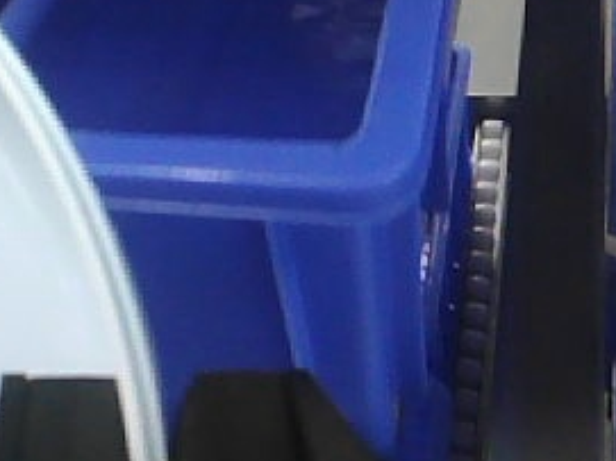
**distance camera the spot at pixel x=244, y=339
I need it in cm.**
39.3

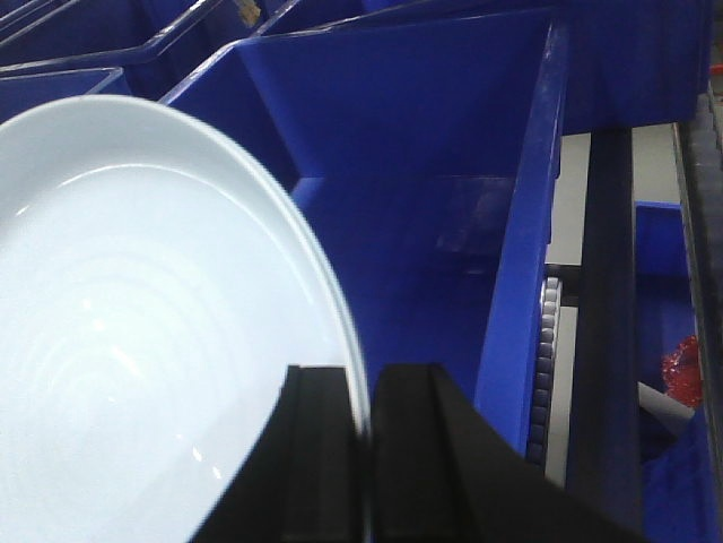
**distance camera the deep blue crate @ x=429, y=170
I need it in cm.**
62.5

